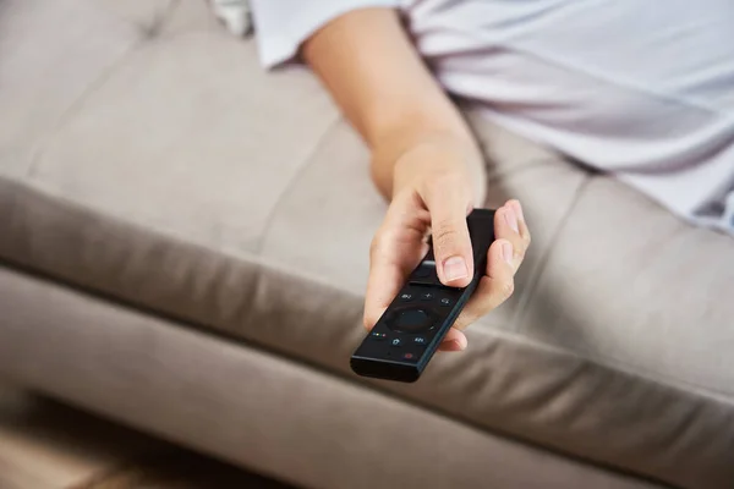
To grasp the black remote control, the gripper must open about 1.4 in.
